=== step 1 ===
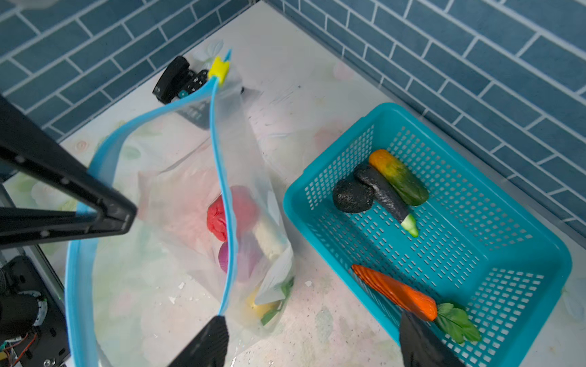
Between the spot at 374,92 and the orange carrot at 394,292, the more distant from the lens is the spot at 374,92.
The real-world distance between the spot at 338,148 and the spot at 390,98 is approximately 270 mm.
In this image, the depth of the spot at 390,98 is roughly 541 mm.
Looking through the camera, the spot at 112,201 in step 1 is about 109 mm away.
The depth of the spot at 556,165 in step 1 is 371 mm.
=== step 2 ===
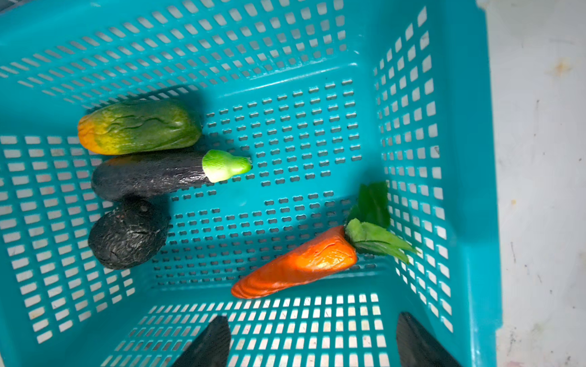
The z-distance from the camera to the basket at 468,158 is 100 mm.
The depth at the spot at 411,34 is 127 mm.
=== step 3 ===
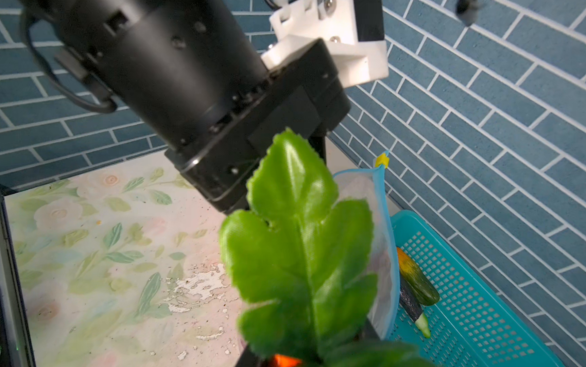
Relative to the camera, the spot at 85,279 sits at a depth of 395 mm.
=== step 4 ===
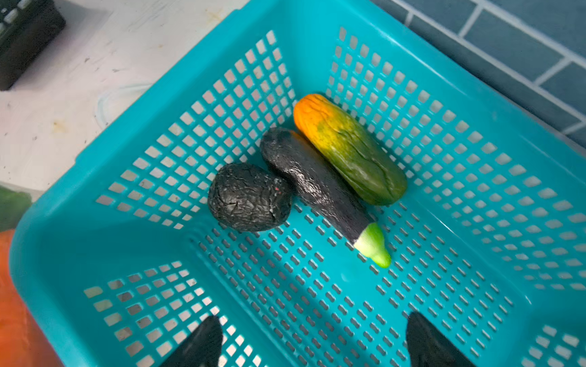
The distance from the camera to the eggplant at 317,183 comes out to 198 mm.
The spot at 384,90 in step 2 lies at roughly 174 mm from the camera.
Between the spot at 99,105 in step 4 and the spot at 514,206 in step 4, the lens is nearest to the spot at 514,206 in step 4.
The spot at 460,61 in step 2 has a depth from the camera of 97 mm.
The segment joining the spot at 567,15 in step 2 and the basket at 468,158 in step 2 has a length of 179 mm.
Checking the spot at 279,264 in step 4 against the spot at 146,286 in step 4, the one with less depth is the spot at 146,286 in step 4.
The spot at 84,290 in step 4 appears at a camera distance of 144 mm.
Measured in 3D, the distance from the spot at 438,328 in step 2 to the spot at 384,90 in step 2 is 159 mm.
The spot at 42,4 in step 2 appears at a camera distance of 145 mm.
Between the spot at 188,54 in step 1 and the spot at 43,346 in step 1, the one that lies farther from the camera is the spot at 188,54 in step 1.
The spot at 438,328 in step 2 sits 137 mm from the camera.
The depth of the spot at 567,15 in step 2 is 165 mm.
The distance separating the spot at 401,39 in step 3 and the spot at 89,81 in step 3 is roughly 580 mm.
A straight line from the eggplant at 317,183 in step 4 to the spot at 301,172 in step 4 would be 15 mm long.
